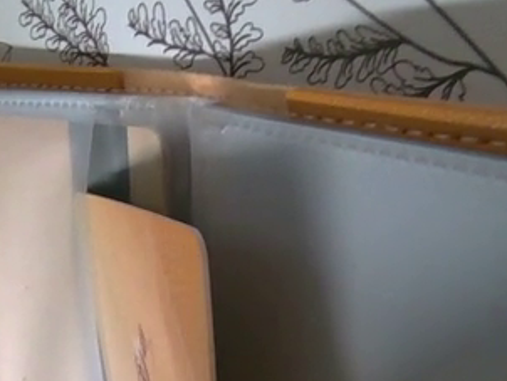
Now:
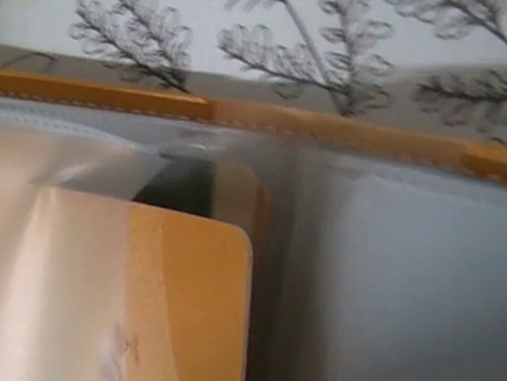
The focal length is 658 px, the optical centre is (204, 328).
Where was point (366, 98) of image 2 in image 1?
[245, 63]
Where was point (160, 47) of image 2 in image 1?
[85, 29]
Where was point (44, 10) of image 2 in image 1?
out of view
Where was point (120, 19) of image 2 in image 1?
[53, 5]
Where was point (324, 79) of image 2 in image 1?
[211, 49]
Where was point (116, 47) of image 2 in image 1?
[53, 32]
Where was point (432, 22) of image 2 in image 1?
out of view
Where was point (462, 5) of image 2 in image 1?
out of view
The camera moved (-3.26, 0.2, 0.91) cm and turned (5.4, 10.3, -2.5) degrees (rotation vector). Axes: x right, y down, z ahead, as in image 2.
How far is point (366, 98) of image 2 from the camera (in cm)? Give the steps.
Match in image 1: (245, 63)
Lens distortion: small
With the camera's turn undone = (245, 63) rotated by (-5.4, -10.3, 2.5) degrees = (137, 131)
Shift in x = 137 − 366 = -229 px
Pixels from centre = 137 − 204 = -67 px
Depth = (focal length × move right − pixels from centre × move ahead) ÷ shift = (658 × (-3.26) − (-67) × 0.91) ÷ (-229) = (-2145.08 − (-60.97)) ÷ (-229) = -2084.11 ÷ (-229) = 9.1 cm
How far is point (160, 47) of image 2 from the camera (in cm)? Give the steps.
Match in image 1: (85, 29)
Lens distortion: small
With the camera's turn undone = (85, 29) rotated by (-5.4, -10.3, 2.5) degrees = (-23, 81)
Shift in x = -23 − 160 = -183 px
Pixels from centre = -23 − 204 = -227 px
Depth = (focal length × move right − pixels from centre × move ahead) ÷ shift = (658 × (-3.26) − (-227) × 0.91) ÷ (-183) = (-2145.08 − (-206.57)) ÷ (-183) = -1938.51 ÷ (-183) = 10.6 cm
